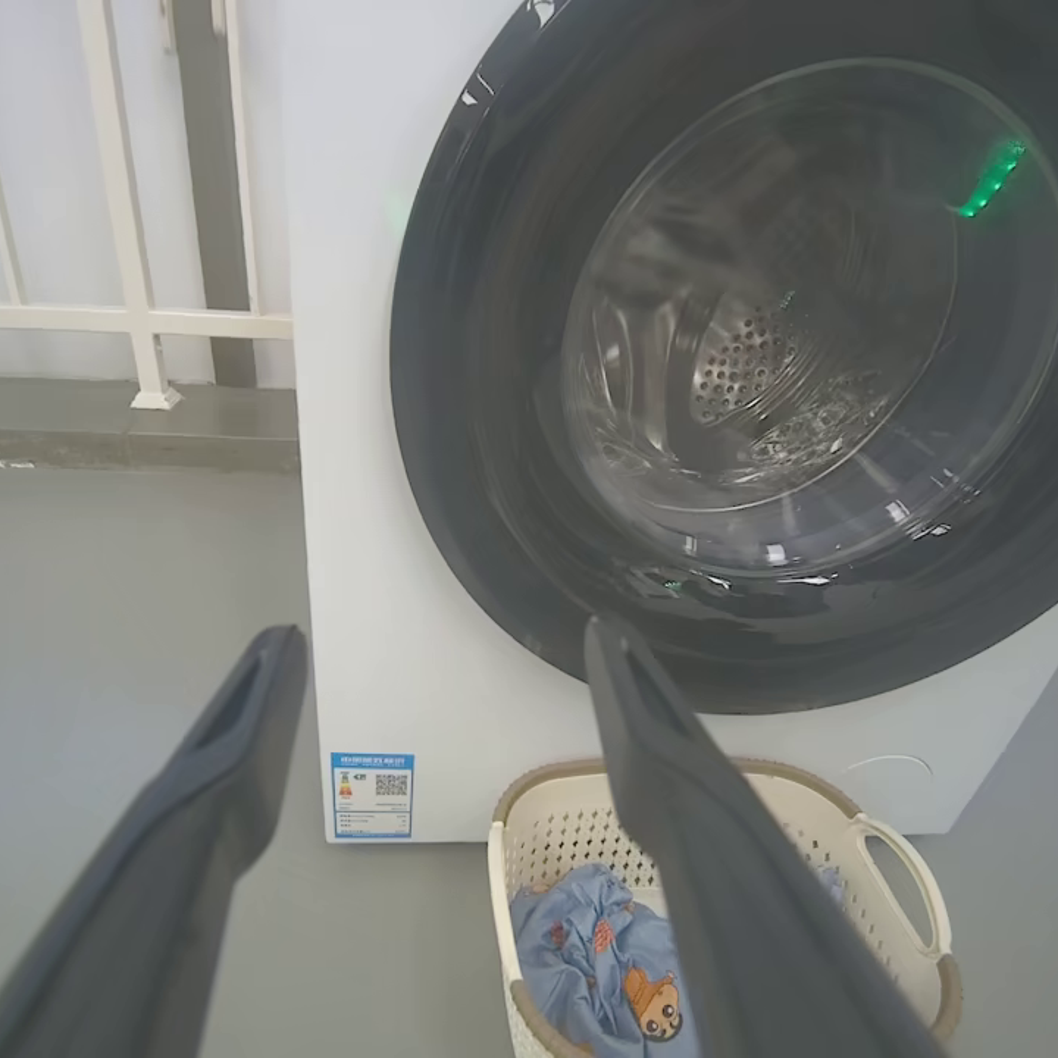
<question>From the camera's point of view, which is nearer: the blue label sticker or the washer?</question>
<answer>washer</answer>
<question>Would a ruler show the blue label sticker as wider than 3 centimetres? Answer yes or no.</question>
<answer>Yes</answer>
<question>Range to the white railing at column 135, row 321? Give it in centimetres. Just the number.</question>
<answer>106.0</answer>
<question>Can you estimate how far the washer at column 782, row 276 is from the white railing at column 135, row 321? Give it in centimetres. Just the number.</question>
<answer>92.1</answer>
